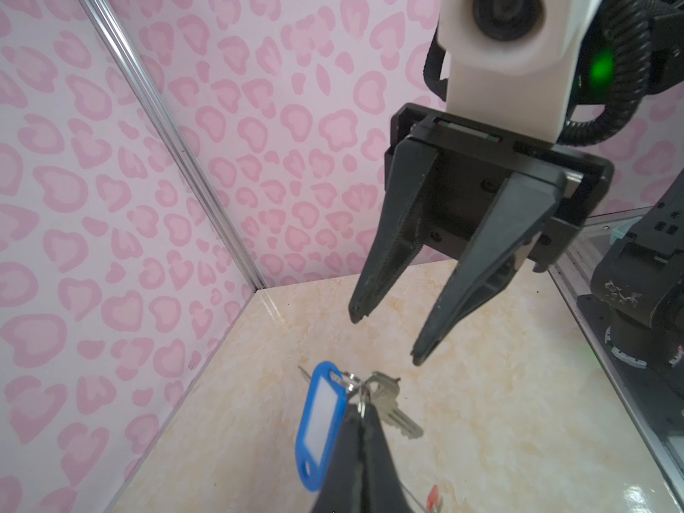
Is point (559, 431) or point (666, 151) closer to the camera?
point (559, 431)

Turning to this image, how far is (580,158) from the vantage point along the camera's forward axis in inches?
4.47

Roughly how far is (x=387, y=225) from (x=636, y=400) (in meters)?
0.408

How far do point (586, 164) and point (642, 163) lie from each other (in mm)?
632

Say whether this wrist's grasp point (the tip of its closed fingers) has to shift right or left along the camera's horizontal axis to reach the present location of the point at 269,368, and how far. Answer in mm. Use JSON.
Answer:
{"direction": "left", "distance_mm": 147}

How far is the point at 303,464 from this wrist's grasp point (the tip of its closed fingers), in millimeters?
36

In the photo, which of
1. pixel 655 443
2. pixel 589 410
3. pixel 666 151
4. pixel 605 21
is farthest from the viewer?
pixel 666 151

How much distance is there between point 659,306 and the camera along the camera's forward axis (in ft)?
0.878

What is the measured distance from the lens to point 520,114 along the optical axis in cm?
11.8

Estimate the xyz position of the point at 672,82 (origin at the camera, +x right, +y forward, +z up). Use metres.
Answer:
(0.188, 0.153, 0.093)

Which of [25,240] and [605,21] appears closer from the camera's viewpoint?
[605,21]

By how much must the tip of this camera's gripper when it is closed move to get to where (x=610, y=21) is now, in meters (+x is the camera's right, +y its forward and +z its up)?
(0.091, 0.003, 0.129)

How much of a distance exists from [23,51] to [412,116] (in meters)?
0.674

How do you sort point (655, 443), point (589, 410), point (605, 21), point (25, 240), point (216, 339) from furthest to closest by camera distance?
1. point (216, 339)
2. point (25, 240)
3. point (589, 410)
4. point (655, 443)
5. point (605, 21)

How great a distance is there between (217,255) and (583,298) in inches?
30.99

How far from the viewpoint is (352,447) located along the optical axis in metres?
0.073

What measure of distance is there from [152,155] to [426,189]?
2.321ft

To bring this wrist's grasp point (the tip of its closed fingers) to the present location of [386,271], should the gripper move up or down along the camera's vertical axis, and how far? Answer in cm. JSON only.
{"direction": "up", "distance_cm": 4.4}

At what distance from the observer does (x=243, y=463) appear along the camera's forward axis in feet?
1.428

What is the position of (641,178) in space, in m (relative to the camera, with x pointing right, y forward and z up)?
(0.585, 0.526, 0.143)

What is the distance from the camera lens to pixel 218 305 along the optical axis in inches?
29.46

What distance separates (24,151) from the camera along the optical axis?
46.4cm

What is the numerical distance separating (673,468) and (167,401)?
75.6cm

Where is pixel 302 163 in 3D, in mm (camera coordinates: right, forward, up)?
(-91, 674, 202)

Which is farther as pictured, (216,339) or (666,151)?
(216,339)

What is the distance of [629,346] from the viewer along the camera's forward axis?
1.072 feet

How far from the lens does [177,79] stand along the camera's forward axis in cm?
63.3
